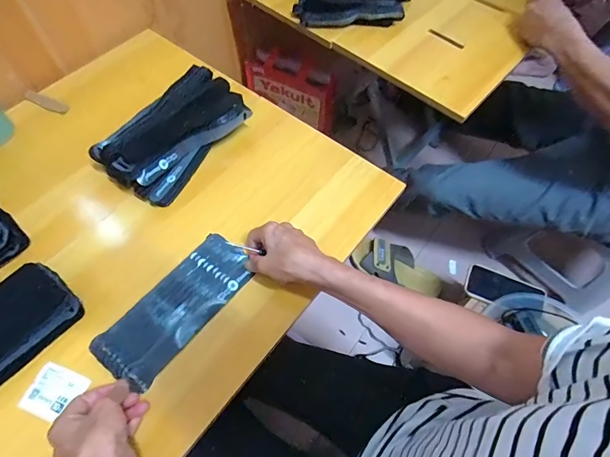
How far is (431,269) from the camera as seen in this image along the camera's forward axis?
3.341 ft

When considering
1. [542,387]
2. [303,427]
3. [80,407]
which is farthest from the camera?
[303,427]

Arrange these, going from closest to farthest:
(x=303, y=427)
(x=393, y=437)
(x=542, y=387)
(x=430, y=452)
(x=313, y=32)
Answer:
(x=542, y=387) → (x=430, y=452) → (x=393, y=437) → (x=303, y=427) → (x=313, y=32)

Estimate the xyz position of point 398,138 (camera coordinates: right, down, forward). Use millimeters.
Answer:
(319, -307, 1251)

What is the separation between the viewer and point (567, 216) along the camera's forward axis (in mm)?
719

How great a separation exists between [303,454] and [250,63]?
960mm

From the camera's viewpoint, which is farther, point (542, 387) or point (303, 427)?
point (303, 427)

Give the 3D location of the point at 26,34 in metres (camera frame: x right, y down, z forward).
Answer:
(-0.456, -0.318, 0.599)

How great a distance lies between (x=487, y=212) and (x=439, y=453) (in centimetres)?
58.3

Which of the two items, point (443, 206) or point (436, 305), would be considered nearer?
point (436, 305)

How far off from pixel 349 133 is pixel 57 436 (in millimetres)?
1124

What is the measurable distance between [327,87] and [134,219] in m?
0.76

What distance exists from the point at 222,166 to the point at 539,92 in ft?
2.86

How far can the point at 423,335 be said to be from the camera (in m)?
0.38

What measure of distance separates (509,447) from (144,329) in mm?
387

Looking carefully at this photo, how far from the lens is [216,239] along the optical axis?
1.631 ft

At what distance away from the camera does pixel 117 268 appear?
508 millimetres

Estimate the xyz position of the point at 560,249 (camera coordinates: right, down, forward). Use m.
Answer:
(0.628, 0.051, 0.897)

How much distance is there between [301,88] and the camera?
102.0 centimetres

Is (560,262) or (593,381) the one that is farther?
(560,262)

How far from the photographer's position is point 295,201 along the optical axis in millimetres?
601

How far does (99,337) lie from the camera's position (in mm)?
437

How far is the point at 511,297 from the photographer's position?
2.511 feet
